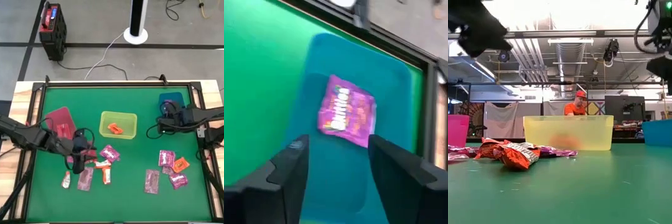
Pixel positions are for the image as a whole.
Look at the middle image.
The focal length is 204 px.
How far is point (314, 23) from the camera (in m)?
0.313
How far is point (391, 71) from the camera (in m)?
0.258
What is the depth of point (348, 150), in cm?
25.8
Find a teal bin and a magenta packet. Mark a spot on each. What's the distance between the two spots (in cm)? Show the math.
Teal bin: at (387, 81), depth ≈ 27.0 cm
Magenta packet: at (348, 118), depth ≈ 26.3 cm
Difference in the image plane ≈ 7.3 cm
Depth difference = 27.0 - 26.3 = 0.7 cm
Total distance = √(difference in the image plane² + depth difference²) = √(7.3² + 0.7²) = 7.3 cm
